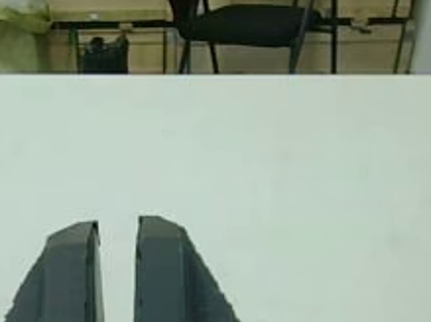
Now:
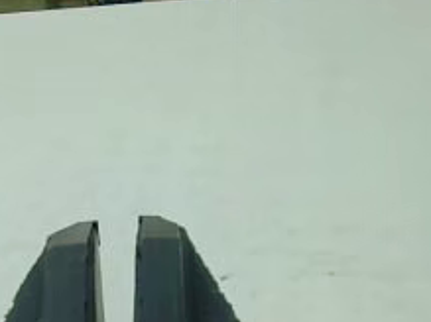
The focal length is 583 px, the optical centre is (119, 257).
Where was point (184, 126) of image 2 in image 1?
[154, 199]
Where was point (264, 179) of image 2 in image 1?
[220, 255]
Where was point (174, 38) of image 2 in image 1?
[151, 111]
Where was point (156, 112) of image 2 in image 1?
[131, 184]
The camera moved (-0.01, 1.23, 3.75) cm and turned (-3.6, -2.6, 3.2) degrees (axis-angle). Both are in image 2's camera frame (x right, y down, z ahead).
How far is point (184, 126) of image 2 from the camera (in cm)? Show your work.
In image 1: (154, 199)
Lens distortion: small
Without the rotation = (154, 199) rotated by (3.6, 2.6, -3.2) degrees = (177, 159)
Shift in y = 159 - 126 = 33 px
Pixels from centre = 159 - 257 = -98 px
Depth = (focal length × move down - pixels from centre × move ahead) / shift = (583 × 1.23 - (-98) × 3.75) / 33 = (717.09 - (-367.5)) / 33 = 1084.59 / 33 = 32.9 cm
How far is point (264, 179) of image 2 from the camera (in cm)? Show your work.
In image 1: (220, 255)
Lens distortion: small
Without the rotation = (220, 255) rotated by (3.6, 2.6, -3.2) degrees = (246, 212)
Shift in y = 212 - 179 = 33 px
Pixels from centre = 212 - 257 = -45 px
Depth = (focal length × move down - pixels from centre × move ahead) / shift = (583 × 1.23 - (-45) × 3.75) / 33 = (717.09 - (-168.75)) / 33 = 885.84 / 33 = 26.8 cm
